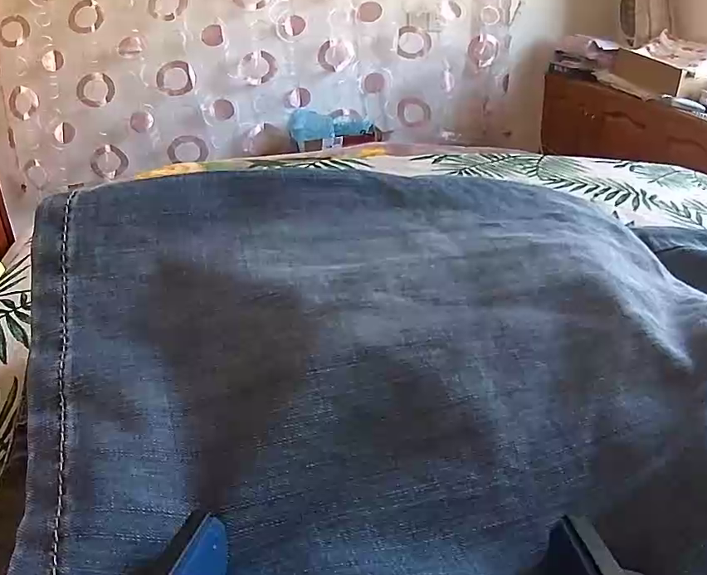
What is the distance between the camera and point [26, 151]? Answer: Approx. 1.710 metres
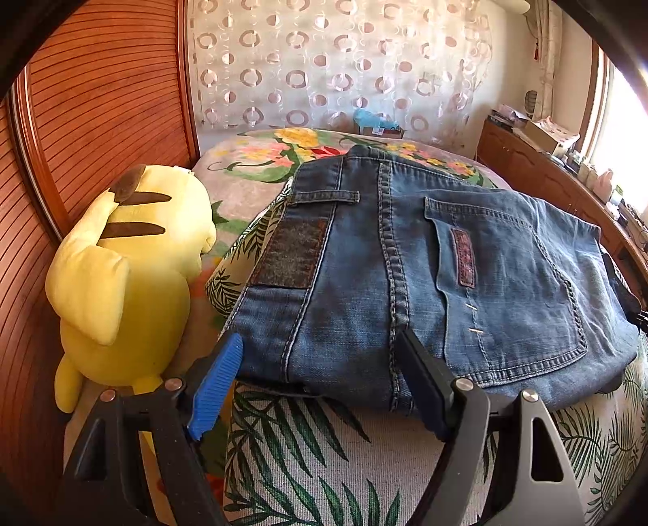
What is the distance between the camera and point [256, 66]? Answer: Approx. 1.212 metres
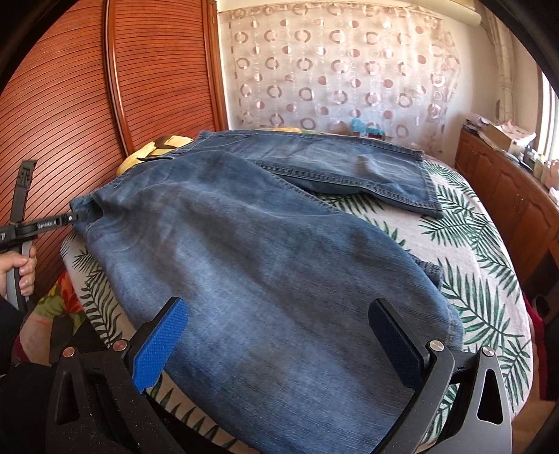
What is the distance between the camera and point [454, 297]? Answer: Approx. 0.132 metres
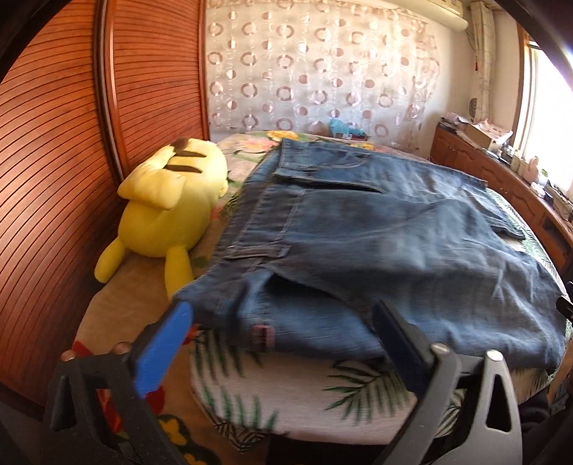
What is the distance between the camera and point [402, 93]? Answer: Approx. 1.534 metres
